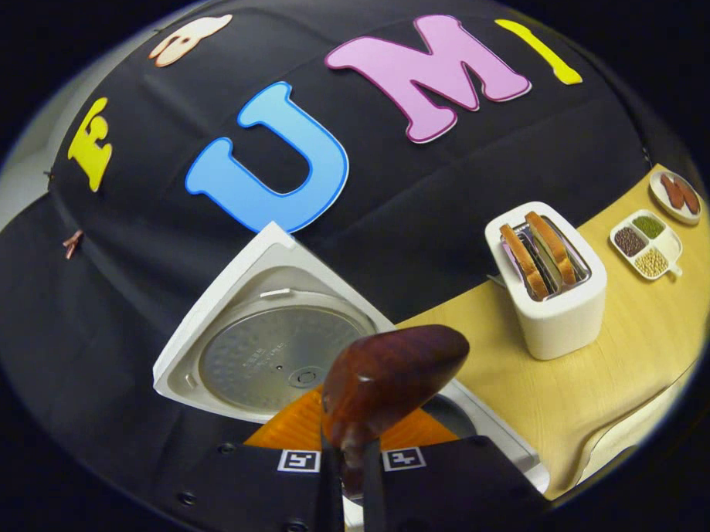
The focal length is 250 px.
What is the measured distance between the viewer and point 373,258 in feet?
1.704

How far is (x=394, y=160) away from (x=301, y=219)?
21.9 cm

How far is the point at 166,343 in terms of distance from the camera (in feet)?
1.764

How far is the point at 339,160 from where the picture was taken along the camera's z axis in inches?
16.27

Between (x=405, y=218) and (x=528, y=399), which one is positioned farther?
(x=405, y=218)

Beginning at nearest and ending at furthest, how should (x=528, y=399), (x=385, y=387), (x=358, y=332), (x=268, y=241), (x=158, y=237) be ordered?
1. (x=385, y=387)
2. (x=268, y=241)
3. (x=358, y=332)
4. (x=528, y=399)
5. (x=158, y=237)

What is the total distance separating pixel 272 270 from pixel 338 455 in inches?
5.52

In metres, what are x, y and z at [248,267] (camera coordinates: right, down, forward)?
(-0.075, 0.001, 0.163)

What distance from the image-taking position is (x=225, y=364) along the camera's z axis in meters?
0.188

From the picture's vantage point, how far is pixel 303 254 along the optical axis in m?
0.170

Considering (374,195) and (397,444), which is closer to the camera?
(397,444)

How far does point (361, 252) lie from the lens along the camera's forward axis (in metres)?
0.513

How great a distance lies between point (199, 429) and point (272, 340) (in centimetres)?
90.1

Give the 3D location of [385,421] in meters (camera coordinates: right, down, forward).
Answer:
(0.011, 0.060, 0.068)

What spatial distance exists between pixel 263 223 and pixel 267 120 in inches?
9.23

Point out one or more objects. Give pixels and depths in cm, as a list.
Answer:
- lid [276,354]: 20.2 cm
- white toaster [550,276]: 22.2 cm

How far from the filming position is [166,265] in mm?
459

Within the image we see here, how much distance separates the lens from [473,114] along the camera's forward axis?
349mm
